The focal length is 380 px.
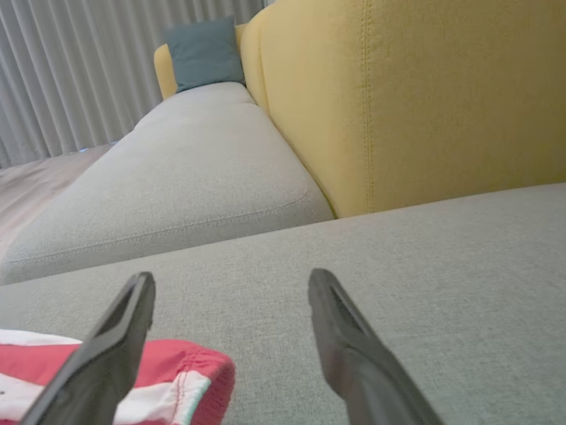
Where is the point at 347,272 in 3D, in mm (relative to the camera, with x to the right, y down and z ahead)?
(49, 46, 300)

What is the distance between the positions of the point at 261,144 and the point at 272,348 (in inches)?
26.37

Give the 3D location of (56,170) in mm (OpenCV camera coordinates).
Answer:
(-1784, -342, 2844)

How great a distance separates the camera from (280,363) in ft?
0.715

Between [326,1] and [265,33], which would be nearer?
[326,1]

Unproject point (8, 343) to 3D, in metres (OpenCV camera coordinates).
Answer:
(-0.187, 0.089, 0.230)

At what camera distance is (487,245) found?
12.47 inches

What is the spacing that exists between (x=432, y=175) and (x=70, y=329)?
1.497 ft

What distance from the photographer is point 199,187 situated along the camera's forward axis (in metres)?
0.629

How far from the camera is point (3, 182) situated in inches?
111.27

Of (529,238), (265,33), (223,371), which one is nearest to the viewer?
(223,371)

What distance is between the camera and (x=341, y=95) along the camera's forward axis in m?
0.536

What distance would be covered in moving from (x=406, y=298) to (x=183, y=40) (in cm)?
268.9

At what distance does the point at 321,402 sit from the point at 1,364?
19.9 cm

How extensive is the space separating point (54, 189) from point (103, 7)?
5.862ft

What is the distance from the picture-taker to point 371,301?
0.858 ft

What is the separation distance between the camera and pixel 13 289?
0.372 m

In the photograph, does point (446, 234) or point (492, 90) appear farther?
point (492, 90)

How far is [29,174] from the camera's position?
2.917m

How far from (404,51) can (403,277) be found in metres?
0.296

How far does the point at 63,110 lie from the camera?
3.375m

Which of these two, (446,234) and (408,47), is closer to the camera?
(446,234)

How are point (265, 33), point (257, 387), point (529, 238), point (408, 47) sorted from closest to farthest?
1. point (257, 387)
2. point (529, 238)
3. point (408, 47)
4. point (265, 33)
